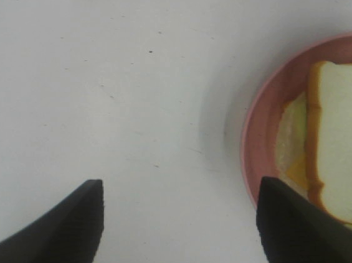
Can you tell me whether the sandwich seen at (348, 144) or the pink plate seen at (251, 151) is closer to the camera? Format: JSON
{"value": "sandwich"}
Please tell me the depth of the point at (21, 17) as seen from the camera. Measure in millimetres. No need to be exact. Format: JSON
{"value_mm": 294}
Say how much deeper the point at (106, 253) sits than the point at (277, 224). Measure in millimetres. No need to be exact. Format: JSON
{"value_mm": 217}
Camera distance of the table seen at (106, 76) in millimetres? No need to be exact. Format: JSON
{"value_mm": 299}
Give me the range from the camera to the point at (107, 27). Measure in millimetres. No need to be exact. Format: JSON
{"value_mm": 293}
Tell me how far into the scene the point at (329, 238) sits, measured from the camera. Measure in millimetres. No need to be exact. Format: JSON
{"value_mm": 78}
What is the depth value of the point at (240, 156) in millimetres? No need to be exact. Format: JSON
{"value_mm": 291}
